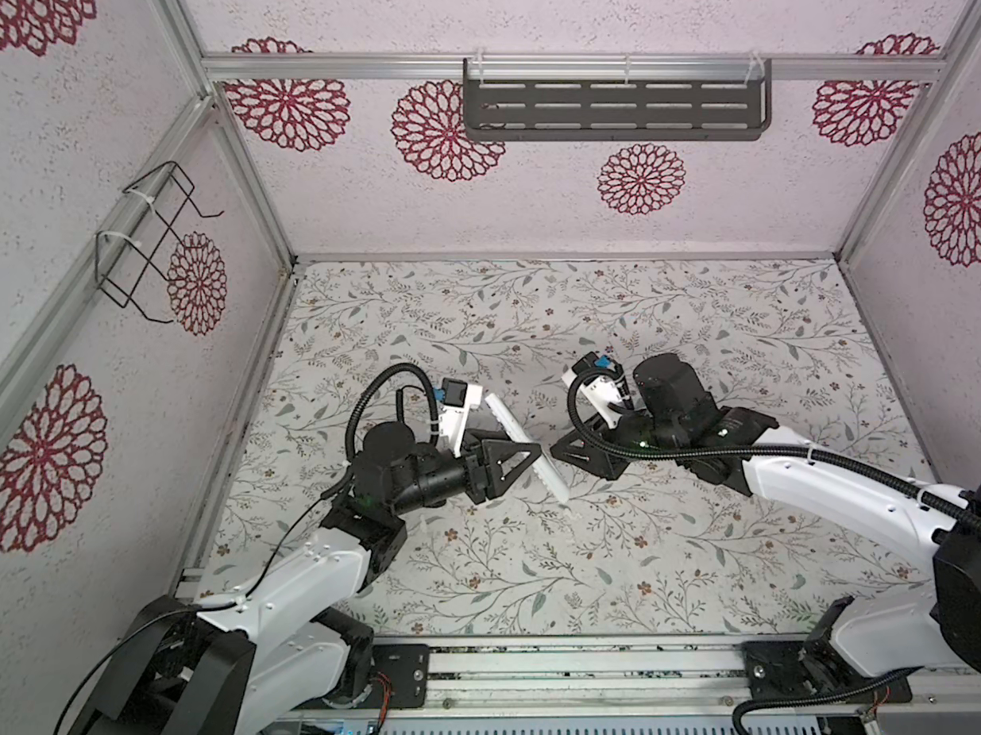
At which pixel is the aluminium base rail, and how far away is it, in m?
(416, 680), 0.744 m
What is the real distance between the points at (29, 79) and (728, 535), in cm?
104.5
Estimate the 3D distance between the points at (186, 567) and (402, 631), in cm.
34.8
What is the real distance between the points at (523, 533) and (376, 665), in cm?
25.1
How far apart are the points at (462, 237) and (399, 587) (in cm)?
68.7
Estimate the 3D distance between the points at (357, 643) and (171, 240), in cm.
59.5
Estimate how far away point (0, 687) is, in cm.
61.4
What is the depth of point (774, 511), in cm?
89.7
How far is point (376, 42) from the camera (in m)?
0.930
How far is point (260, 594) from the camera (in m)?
0.497
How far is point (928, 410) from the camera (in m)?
1.035
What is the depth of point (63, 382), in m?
0.700
